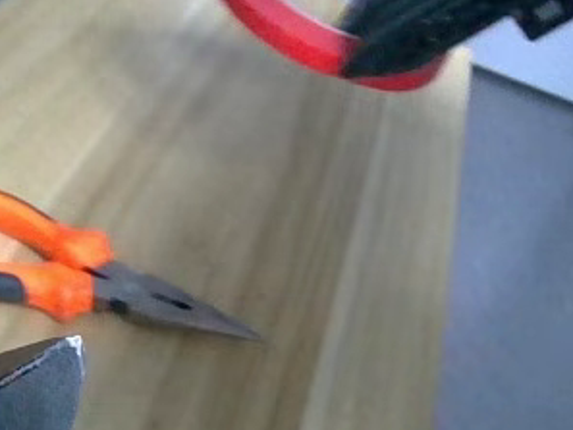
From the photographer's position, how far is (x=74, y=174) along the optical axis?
1.218 feet

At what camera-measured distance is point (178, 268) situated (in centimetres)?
34.5

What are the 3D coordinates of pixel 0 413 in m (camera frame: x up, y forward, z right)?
(-0.020, 0.075, -0.029)

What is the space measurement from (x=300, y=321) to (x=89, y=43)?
0.224 meters

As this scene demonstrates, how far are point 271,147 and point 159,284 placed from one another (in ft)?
0.480

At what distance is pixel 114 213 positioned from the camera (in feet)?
1.180

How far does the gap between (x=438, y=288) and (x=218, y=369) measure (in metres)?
0.131

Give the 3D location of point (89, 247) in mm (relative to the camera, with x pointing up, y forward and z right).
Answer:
(-14, 309, -81)

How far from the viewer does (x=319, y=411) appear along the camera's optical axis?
1.012ft

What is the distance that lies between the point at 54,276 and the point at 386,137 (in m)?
0.248

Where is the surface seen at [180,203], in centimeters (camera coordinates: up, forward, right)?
(0.5, 37.7, -5.3)

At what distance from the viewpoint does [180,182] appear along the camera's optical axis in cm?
38.9

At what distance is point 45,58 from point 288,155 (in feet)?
0.481

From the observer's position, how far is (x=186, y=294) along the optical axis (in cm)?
31.3

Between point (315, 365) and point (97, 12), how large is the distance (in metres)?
0.281

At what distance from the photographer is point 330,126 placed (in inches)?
18.38

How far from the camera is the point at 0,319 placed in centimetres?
29.8

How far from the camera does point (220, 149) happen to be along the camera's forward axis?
1.374 feet
